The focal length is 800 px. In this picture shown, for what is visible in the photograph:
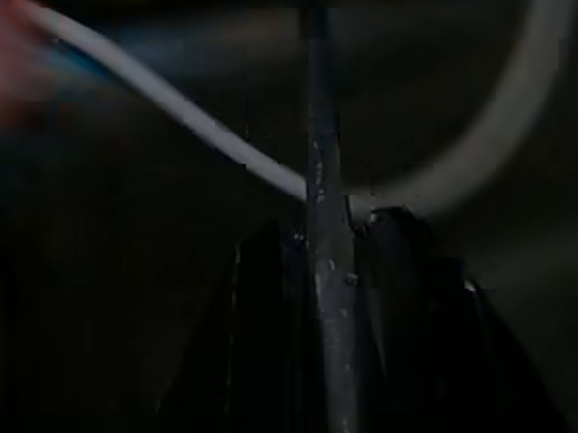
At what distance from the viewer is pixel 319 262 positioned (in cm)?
9.9

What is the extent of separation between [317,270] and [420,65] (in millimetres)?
356

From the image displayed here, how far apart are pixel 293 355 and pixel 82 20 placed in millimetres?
346

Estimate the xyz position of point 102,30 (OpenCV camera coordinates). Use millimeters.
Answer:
(-93, -93, 384)

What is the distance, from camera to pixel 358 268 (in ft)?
0.316

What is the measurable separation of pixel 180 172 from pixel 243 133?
4.2 cm

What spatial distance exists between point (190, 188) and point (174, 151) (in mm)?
21

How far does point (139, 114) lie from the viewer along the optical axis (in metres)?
0.375

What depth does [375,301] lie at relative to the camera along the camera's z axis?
9.0cm

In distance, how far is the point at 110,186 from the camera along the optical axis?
0.373m

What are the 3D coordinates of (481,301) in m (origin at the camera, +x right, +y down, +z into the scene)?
(0.021, 0.009, 0.088)

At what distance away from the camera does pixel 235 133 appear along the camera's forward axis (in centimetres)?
40.7

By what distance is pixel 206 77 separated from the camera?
1.295 ft

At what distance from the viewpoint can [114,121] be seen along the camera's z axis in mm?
371

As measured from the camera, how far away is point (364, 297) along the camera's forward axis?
92 mm

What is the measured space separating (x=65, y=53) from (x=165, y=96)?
0.052 meters

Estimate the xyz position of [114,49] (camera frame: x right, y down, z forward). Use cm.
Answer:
(-8.4, -8.0, 37.0)

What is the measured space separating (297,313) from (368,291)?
0.42 inches
